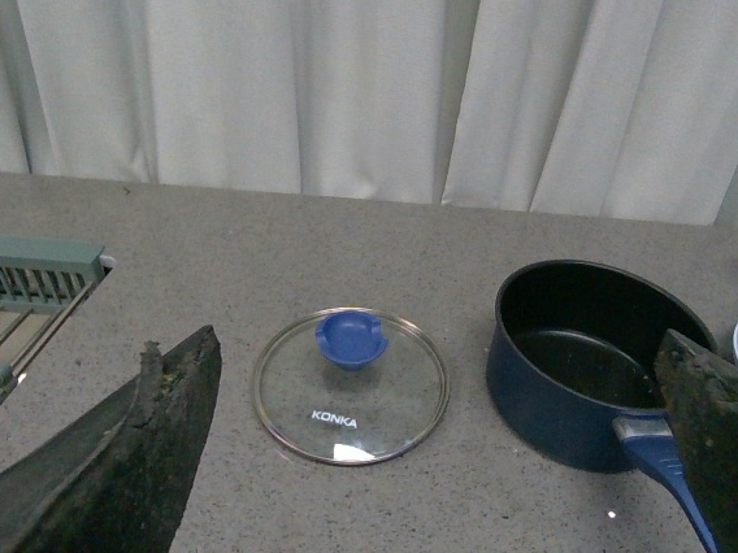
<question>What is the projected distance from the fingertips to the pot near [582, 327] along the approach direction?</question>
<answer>0.321 m</answer>
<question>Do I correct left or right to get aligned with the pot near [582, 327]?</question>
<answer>right</answer>
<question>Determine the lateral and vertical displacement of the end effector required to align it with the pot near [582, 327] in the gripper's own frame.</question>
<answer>right: 0.182 m and down: 0.251 m</answer>
